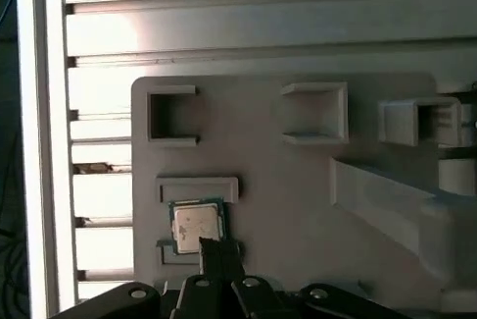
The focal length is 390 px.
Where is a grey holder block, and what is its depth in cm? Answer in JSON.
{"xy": [320, 102], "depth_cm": 27.4}
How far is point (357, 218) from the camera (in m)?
0.275
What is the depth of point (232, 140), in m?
0.278
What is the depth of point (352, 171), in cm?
24.2
